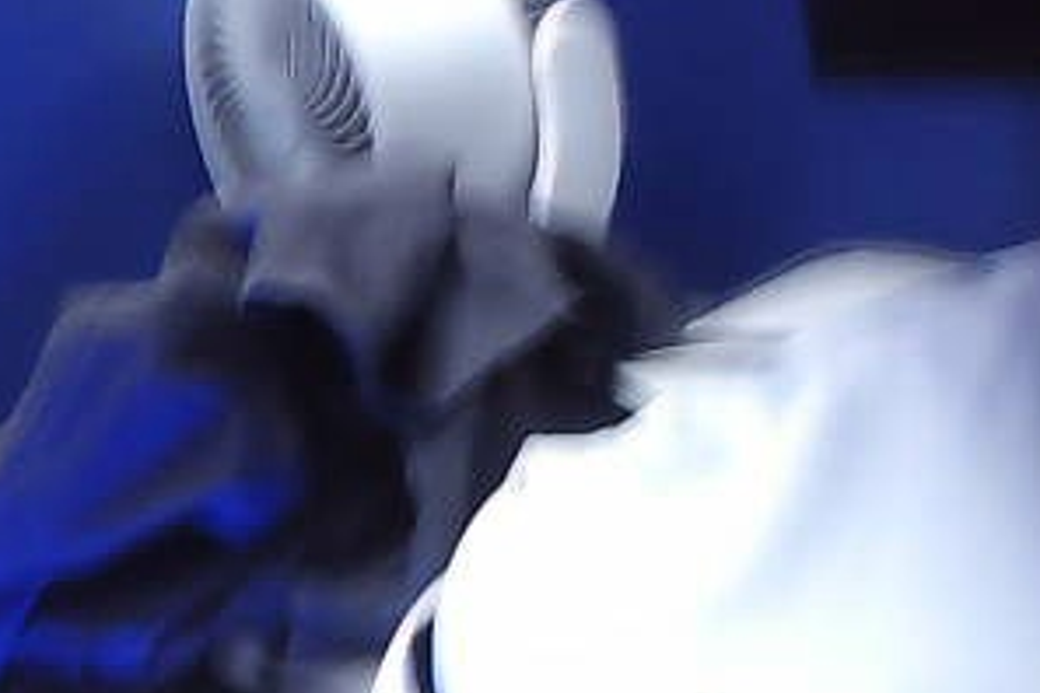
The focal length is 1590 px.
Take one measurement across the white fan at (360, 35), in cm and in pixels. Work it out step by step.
True span ≈ 24.0 cm
Edge pixels: (186, 18), (618, 61)
Span in the image = √((618 - 186)² + (61 - 18)²) = 434 px
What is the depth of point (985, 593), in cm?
39.7
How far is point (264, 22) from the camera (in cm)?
85.1
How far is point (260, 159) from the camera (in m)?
0.902
